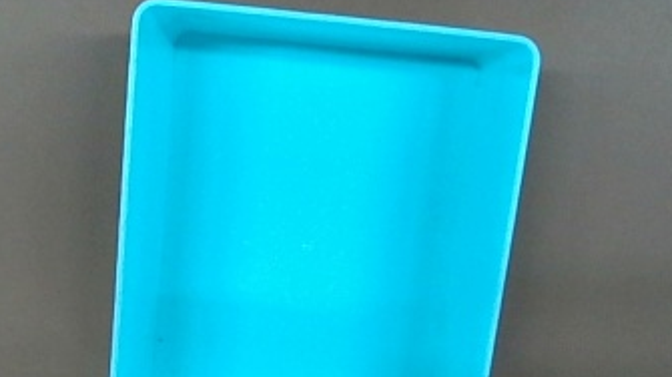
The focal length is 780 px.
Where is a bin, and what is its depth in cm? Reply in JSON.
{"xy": [512, 159], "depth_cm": 46.1}
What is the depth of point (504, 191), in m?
0.467
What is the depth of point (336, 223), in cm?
57.0
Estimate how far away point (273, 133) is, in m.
0.560
